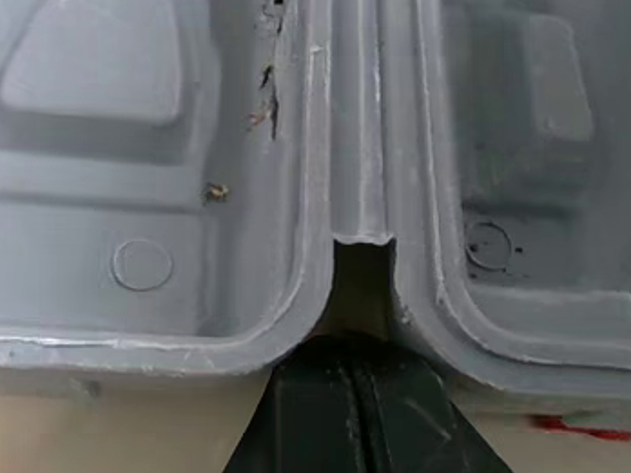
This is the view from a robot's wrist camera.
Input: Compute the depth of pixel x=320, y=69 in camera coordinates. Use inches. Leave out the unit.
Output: 3.8
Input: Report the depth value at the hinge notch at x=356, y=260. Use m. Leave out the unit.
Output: 0.086
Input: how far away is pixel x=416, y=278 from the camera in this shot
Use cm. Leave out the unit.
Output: 8.3
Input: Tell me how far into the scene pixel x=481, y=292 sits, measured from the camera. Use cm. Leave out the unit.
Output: 8.4
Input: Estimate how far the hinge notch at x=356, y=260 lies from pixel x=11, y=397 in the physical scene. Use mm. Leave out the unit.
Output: 48
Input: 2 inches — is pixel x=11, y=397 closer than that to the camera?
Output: nope
